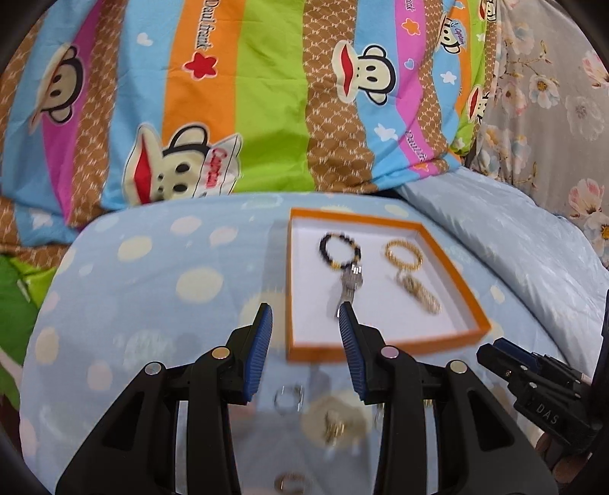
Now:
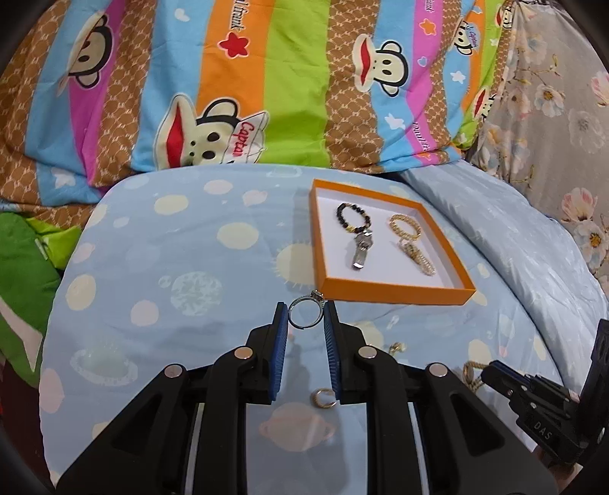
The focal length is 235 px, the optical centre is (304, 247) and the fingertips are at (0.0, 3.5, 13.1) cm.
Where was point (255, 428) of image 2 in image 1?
out of view
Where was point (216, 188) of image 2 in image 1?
[183, 227]
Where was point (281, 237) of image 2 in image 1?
[248, 284]
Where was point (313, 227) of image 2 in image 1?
[287, 268]
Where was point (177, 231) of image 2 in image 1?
[135, 282]
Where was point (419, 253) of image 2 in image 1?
[421, 287]
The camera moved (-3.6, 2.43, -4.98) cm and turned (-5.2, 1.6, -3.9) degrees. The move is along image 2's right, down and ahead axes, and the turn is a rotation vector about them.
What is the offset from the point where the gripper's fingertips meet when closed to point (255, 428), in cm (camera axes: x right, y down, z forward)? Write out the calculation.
Match in image 1: out of view, so can't triangulate
Estimated depth ~ 12.5 cm
Right of the camera ~ -3.4 cm
Down from the camera ~ 12.7 cm
Offset = (right, down, depth) - fingertips = (-3.4, 12.7, 12.5) - (0.0, 3.5, 13.1) = (-3.4, 9.2, -0.6) cm
Would the fingertips close on that exact spot? no
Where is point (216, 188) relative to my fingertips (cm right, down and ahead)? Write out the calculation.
Match in image 1: (183, 227)
Lens distortion: too large to triangulate
Estimated depth ~ 33.0 cm
Right of the camera ~ -13.4 cm
Down from the camera ~ -8.9 cm
Offset = (right, down, depth) - fingertips = (-13.4, -8.9, 33.0) - (0.0, 3.5, 13.1) = (-13.4, -12.4, 19.9) cm
Would the fingertips close on that exact spot? no
